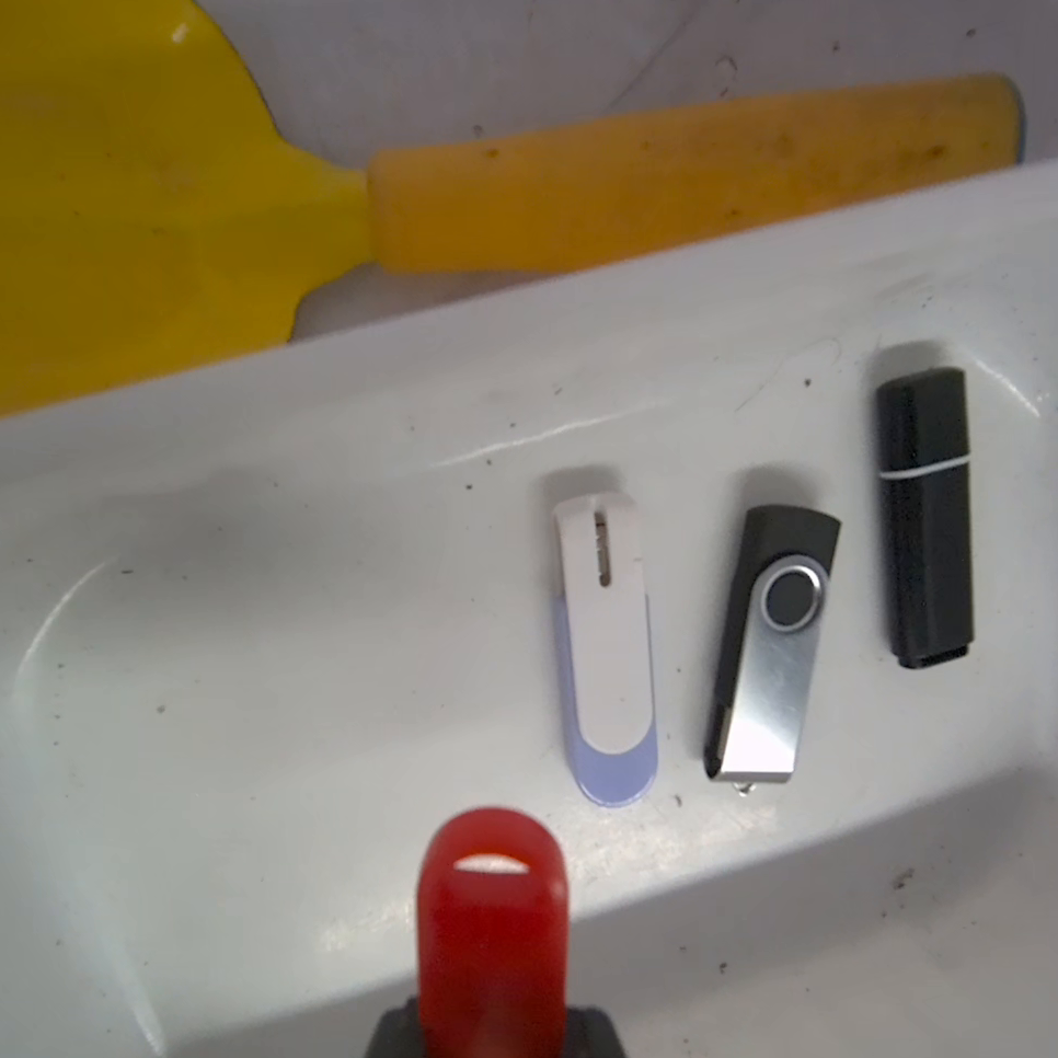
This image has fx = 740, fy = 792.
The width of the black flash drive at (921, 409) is 1.6 centimeters.
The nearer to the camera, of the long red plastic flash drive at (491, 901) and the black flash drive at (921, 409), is the long red plastic flash drive.
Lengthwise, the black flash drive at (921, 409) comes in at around 5.6 centimeters.
